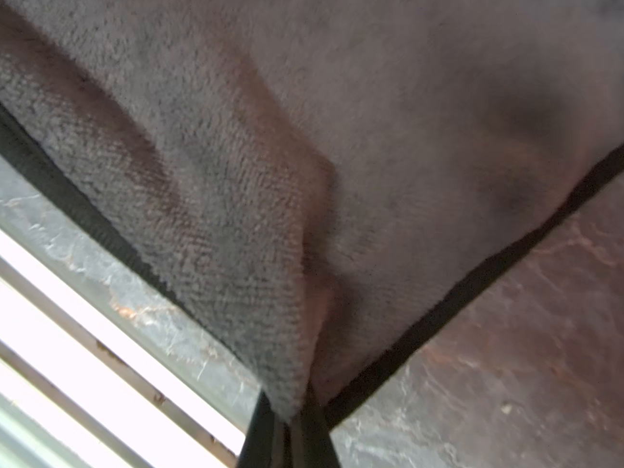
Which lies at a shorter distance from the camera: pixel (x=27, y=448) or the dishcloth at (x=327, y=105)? the dishcloth at (x=327, y=105)
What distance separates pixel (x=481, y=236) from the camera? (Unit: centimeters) 13 cm
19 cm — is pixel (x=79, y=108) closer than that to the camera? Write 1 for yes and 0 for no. 1
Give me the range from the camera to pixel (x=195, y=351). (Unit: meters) 0.14 m
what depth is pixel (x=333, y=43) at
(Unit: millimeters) 111 mm
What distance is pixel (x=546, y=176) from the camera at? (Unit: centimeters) 12 cm
